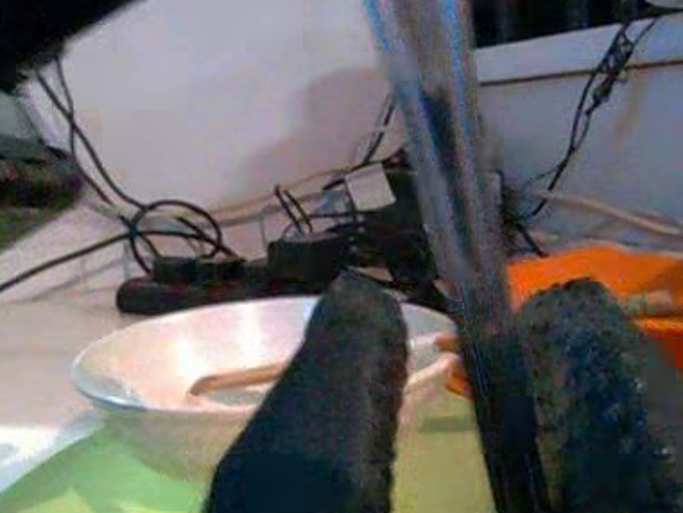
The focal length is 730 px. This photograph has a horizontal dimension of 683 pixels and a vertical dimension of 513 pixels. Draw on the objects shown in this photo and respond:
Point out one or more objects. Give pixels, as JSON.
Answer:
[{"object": "thin shiny utensil handle", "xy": [418, 58]}]

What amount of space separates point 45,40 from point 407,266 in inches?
23.59

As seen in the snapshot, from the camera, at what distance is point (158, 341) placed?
361 millimetres

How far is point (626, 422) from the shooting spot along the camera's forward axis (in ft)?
0.217

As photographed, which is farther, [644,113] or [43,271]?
[43,271]

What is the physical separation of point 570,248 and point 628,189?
0.079 metres

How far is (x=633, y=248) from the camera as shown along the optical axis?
23.58 inches

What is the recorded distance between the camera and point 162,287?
2.150ft

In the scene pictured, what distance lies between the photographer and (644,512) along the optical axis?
59 millimetres

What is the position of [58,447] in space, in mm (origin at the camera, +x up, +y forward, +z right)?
(-101, 401, -149)

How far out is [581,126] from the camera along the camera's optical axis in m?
0.666

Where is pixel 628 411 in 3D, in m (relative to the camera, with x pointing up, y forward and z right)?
(-0.015, 0.067, 0.027)

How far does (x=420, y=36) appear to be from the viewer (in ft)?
0.271

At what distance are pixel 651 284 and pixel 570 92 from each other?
286mm

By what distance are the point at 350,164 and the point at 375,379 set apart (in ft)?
2.673

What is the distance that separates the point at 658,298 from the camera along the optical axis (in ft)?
1.222

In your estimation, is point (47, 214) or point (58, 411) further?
point (58, 411)

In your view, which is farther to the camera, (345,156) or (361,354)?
(345,156)
